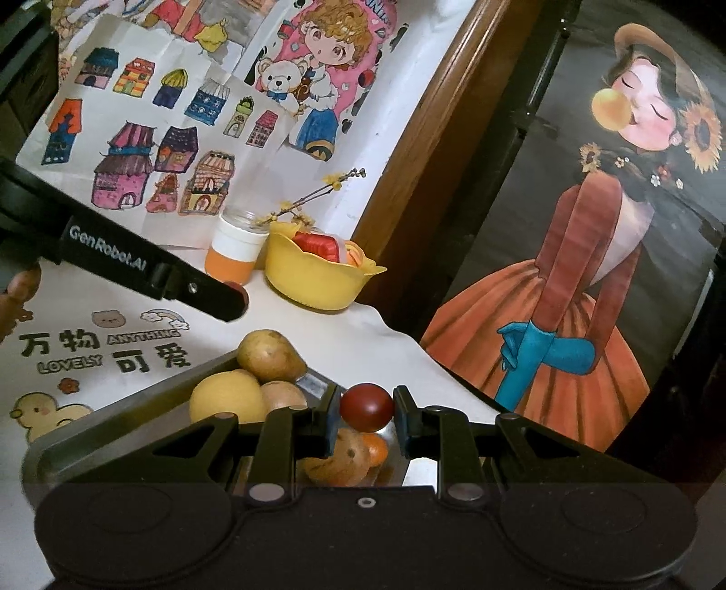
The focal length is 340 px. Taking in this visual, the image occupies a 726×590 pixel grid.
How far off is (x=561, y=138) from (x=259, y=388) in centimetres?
85.0

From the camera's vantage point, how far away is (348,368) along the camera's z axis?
1.451 ft

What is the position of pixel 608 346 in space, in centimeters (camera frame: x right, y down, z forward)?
(57.5, 7.8, 65.6)

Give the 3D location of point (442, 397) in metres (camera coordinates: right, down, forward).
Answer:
(0.113, 0.124, 0.486)

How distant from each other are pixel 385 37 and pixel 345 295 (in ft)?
1.673

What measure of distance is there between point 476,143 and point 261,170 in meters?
0.535

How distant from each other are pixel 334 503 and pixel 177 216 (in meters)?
0.475

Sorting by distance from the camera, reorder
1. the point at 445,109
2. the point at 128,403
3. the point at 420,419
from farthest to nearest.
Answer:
1. the point at 445,109
2. the point at 128,403
3. the point at 420,419

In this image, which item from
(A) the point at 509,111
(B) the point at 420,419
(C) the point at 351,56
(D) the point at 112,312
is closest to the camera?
(B) the point at 420,419

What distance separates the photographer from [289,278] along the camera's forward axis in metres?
0.515

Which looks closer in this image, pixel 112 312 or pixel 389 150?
pixel 112 312

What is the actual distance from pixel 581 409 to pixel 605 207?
49.4 cm

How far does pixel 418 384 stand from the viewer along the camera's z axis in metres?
0.493

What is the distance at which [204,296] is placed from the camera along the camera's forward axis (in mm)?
153

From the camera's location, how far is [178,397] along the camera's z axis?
0.241 meters

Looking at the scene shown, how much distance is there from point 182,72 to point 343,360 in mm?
439

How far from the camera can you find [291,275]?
1.678ft

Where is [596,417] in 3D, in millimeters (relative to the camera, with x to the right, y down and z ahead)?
(571, 260, 676)

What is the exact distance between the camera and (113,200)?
31.8 centimetres

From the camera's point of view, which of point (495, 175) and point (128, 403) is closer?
point (128, 403)

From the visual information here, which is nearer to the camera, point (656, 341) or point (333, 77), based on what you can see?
point (333, 77)

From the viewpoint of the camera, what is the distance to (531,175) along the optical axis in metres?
0.704

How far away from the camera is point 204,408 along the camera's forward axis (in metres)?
0.213
